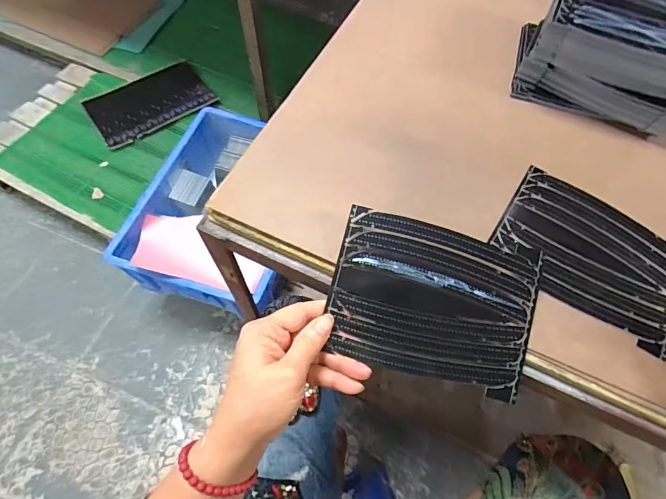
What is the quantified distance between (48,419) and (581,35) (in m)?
1.272

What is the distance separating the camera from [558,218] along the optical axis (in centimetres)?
35.5

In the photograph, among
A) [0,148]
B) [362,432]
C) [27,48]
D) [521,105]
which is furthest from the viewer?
[27,48]

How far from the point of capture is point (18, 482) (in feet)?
3.023

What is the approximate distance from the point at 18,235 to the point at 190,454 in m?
1.266

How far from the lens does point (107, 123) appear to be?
122.0 centimetres

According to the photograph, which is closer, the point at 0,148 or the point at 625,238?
the point at 625,238

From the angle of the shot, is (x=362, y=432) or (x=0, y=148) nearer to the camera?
(x=362, y=432)

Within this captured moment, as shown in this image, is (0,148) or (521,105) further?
(0,148)

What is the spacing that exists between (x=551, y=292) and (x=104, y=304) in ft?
3.723

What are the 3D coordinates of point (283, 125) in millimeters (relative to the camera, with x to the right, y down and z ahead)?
(-47, -121, 385)

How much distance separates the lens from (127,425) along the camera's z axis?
3.235ft

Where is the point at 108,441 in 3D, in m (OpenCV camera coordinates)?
(-0.539, 0.465, 0.968)

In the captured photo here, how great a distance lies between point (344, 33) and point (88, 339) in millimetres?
1035

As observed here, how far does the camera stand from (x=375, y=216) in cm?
32.0

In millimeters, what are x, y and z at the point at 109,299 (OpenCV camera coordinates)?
(-619, 140, 1114)

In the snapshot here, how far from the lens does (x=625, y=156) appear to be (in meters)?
0.391

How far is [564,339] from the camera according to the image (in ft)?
0.992

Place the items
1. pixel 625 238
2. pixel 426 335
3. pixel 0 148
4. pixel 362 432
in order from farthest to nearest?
pixel 0 148, pixel 362 432, pixel 625 238, pixel 426 335

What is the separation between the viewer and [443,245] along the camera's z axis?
315 millimetres

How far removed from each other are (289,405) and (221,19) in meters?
1.626

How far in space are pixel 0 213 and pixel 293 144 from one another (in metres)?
1.308

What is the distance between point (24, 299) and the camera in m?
1.122
